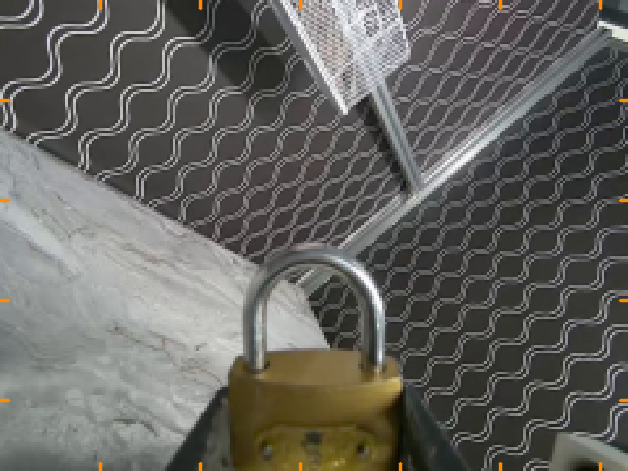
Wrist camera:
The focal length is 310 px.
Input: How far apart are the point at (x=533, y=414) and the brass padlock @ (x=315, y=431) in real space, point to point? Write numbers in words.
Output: sixty-six centimetres
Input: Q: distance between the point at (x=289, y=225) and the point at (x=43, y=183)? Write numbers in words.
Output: forty-four centimetres
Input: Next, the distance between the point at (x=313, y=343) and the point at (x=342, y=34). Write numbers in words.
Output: fifty-four centimetres
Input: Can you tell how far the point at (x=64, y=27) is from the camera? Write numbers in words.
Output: thirty-four centimetres
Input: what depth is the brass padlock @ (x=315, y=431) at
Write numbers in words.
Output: eight centimetres
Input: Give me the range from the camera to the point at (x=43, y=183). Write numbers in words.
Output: thirty-four centimetres
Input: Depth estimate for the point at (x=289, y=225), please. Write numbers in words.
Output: seventy-one centimetres
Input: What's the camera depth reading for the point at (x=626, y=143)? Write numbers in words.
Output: sixty-three centimetres
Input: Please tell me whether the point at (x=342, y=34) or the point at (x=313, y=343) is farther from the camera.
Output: the point at (x=313, y=343)
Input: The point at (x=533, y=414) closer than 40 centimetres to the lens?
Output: no
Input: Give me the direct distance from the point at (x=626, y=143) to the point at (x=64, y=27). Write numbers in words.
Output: ninety-six centimetres
